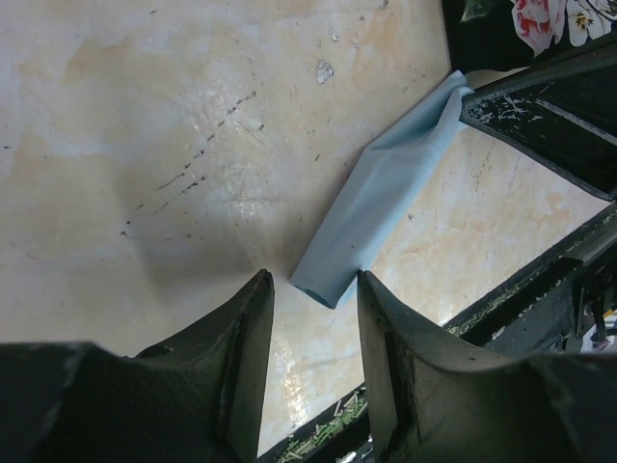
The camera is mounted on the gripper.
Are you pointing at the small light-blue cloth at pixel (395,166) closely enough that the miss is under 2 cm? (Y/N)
N
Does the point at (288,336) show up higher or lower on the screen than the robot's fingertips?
lower
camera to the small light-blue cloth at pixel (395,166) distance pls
16.7 cm
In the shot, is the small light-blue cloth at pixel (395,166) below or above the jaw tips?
above
